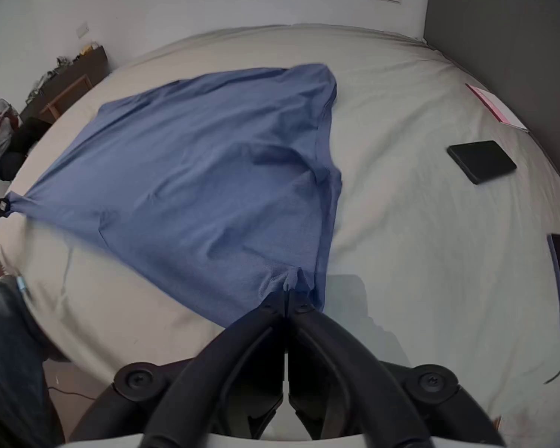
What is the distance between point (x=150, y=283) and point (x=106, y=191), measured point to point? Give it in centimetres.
17.7 cm.
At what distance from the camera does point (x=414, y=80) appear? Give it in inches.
14.4 in.
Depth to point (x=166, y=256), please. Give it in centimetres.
19.0 cm.
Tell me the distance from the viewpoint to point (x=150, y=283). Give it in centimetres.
18.3 cm.
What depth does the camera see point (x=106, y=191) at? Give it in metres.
0.245 m.
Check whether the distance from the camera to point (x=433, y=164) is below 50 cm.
Yes.
